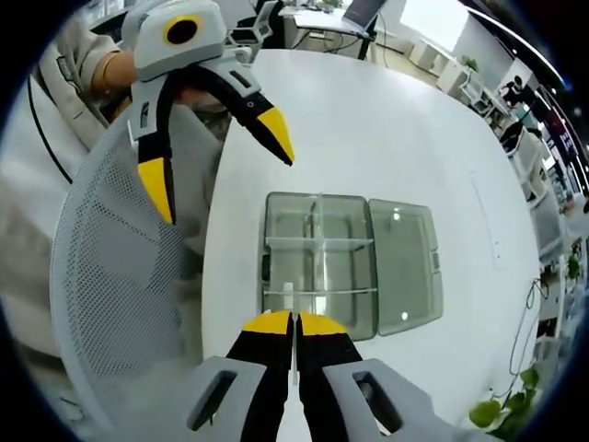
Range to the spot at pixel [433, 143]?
Approx. 13.7 inches
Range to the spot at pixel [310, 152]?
Approx. 11.5 inches
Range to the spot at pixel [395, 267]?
Approx. 8.3 inches
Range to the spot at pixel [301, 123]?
Approx. 12.4 inches
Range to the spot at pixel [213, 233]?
Approx. 9.2 inches
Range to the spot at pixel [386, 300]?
Approx. 7.7 inches
